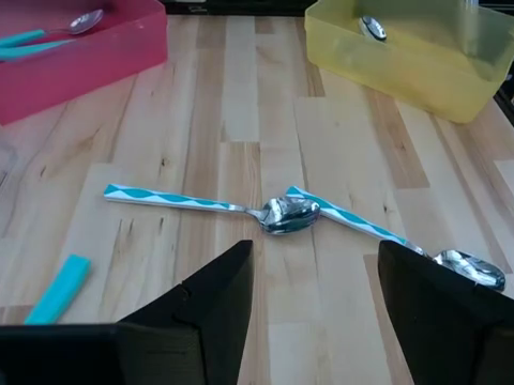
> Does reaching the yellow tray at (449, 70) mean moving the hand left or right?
right
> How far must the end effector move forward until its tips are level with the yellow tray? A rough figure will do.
roughly 0.32 m
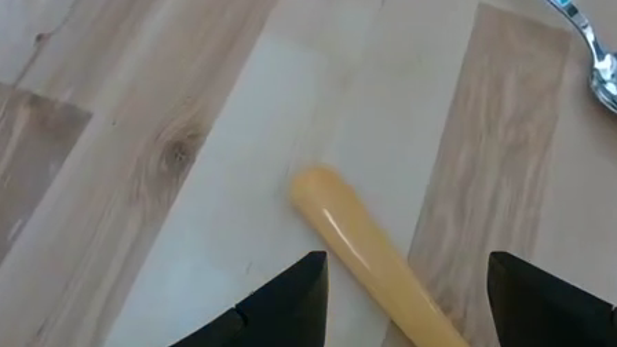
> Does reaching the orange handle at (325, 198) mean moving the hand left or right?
left
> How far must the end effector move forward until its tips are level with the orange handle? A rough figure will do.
roughly 0.06 m
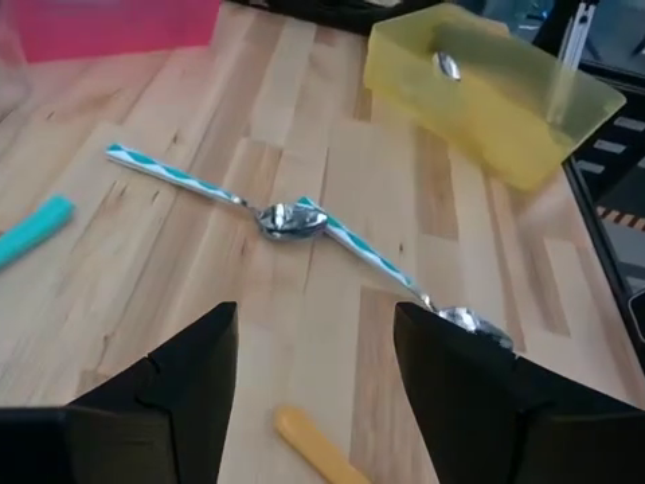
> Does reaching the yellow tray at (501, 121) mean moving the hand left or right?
right
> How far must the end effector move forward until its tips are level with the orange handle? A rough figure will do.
roughly 0.11 m
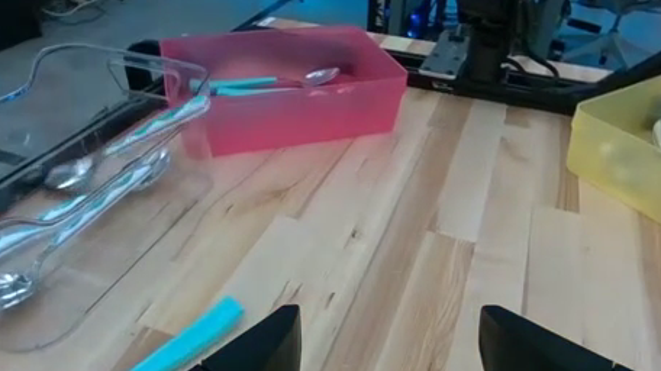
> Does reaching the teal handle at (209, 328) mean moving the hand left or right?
left
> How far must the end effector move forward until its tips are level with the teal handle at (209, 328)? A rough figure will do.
roughly 0.18 m
